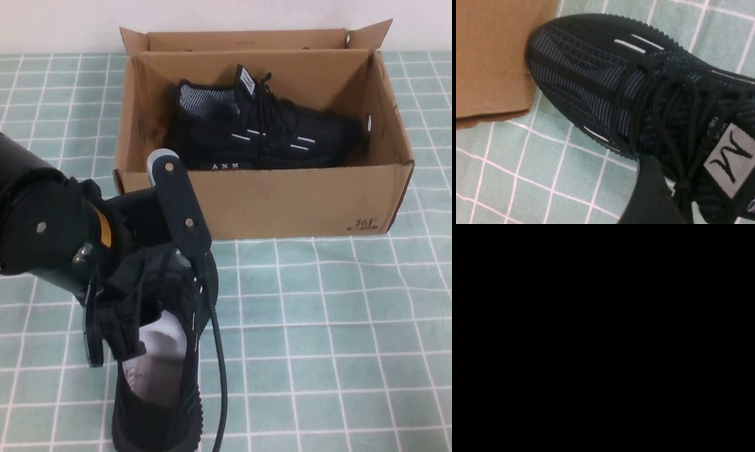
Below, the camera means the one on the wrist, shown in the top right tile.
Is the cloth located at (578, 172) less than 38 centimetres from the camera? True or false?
true
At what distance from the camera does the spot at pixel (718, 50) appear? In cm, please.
22.7 centimetres
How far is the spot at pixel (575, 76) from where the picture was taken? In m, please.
0.205 metres
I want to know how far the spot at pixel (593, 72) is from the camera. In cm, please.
19.6 centimetres
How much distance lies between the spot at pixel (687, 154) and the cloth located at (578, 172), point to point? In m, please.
0.142 metres
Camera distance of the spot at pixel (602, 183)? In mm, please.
263 millimetres
